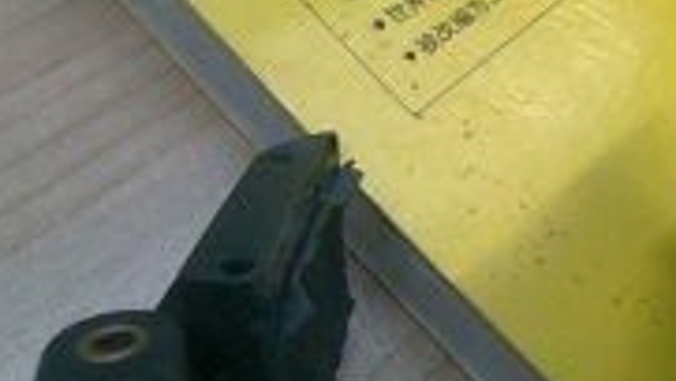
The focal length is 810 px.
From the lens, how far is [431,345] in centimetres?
11.6

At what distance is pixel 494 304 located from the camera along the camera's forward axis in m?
0.089

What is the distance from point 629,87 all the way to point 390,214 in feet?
0.128

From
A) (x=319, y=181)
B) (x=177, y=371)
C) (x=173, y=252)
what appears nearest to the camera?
(x=177, y=371)

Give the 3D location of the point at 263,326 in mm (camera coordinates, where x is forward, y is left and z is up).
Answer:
(68, 6, -11)

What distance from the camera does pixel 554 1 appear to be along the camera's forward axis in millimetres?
112

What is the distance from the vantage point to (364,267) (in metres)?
0.116

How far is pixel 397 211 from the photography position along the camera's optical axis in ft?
0.304

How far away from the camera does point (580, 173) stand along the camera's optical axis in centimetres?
9.7

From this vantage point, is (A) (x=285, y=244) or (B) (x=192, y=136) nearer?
(A) (x=285, y=244)

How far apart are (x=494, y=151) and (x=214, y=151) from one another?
4.6cm

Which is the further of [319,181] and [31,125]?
[31,125]

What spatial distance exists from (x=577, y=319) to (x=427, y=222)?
2.0cm

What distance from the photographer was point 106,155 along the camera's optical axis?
4.83 inches

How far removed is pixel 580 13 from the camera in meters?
0.111

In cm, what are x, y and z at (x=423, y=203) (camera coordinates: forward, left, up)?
(9.3, -1.0, -0.1)

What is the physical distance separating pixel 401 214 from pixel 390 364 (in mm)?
31

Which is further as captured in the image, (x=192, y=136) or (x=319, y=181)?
(x=192, y=136)

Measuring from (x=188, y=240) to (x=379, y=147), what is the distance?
3.7 cm

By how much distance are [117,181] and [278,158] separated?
4.2 cm

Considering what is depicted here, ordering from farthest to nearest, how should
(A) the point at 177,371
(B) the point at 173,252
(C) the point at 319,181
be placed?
(B) the point at 173,252 > (C) the point at 319,181 > (A) the point at 177,371

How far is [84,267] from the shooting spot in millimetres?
116

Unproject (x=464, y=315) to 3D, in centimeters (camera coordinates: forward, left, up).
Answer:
(9.2, -1.5, -1.4)
